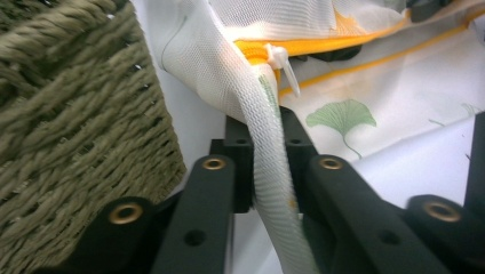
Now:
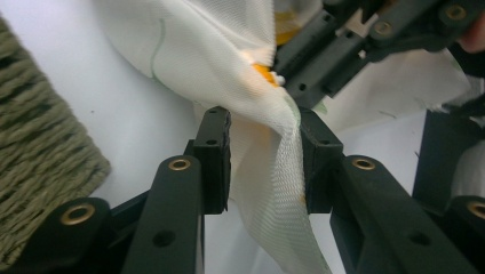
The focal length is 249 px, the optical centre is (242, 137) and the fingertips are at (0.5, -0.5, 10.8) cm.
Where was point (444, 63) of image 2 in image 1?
out of view
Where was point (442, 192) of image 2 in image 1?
out of view
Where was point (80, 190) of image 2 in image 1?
[166, 188]
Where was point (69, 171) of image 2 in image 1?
[161, 172]
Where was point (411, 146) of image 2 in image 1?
[461, 149]
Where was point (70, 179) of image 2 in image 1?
[161, 179]
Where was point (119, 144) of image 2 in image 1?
[191, 149]
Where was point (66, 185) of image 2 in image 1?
[158, 183]
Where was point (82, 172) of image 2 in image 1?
[169, 173]
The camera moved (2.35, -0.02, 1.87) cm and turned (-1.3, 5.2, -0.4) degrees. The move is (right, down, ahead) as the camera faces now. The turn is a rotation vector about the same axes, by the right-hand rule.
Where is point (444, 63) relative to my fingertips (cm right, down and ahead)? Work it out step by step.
Match in image 1: out of view, so can't triangulate
Estimated depth ≈ 23.4 cm
Right of the camera ≈ 19.2 cm
Down from the camera ≈ -7.0 cm
From the fingertips = (right, down, depth) − fingertips = (19.2, -7.0, 23.4) − (0.5, -0.5, 10.8) = (18.7, -6.5, 12.6) cm
Would the fingertips close on that exact spot? no
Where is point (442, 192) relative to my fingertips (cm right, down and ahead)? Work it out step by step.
Match in image 1: out of view, so can't triangulate
Estimated depth ≈ 17.1 cm
Right of the camera ≈ 13.9 cm
Down from the camera ≈ 3.8 cm
From the fingertips = (right, down, depth) − fingertips = (13.9, 3.8, 17.1) − (0.5, -0.5, 10.8) = (13.4, 4.3, 6.3) cm
Would the fingertips close on that exact spot? no
